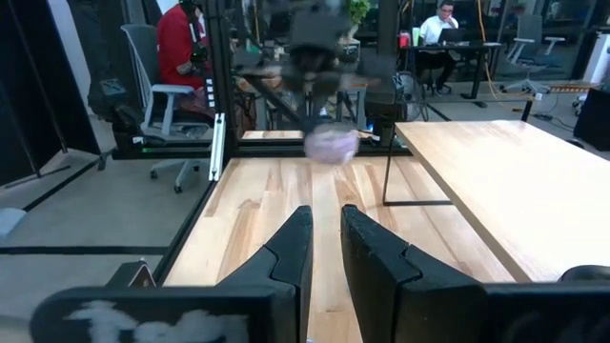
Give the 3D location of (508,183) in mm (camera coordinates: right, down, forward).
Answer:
(197, 13, 297)

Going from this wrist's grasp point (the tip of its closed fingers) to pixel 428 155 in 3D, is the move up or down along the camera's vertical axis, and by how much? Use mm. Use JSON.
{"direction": "up", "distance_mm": 34}

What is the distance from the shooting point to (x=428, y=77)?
422.1 cm

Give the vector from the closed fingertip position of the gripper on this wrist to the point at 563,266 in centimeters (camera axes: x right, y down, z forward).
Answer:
(15.6, 4.3, 8.7)

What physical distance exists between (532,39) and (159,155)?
206.17 inches

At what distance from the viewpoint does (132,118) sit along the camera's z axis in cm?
70.0

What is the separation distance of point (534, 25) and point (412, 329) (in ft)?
18.088

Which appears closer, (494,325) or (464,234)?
(494,325)

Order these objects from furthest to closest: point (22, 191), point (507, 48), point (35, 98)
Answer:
point (507, 48) > point (35, 98) > point (22, 191)

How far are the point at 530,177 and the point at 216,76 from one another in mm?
557

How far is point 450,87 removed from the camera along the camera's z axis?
14.668 ft

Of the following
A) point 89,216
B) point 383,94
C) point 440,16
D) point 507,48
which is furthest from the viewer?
point 507,48

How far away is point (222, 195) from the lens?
1.877 feet

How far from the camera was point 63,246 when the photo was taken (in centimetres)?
173.6

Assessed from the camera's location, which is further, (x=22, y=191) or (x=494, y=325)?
(x=22, y=191)

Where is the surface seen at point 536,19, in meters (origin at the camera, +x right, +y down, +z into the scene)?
(3.123, -2.012, 4.126)

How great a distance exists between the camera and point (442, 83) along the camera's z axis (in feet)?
13.978

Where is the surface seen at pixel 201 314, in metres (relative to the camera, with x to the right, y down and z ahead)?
(-0.011, 0.016, 0.034)

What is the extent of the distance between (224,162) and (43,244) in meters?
1.741

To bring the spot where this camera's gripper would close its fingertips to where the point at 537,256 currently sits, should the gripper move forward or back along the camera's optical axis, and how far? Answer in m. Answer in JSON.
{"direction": "forward", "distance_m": 0.096}

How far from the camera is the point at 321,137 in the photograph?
1.209 feet

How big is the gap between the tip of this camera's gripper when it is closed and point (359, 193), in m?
0.473

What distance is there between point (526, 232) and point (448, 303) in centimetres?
23.6

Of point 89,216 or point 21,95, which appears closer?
point 89,216

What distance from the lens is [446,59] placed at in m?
4.109

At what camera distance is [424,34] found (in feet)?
12.887

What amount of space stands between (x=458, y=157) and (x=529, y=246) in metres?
0.154
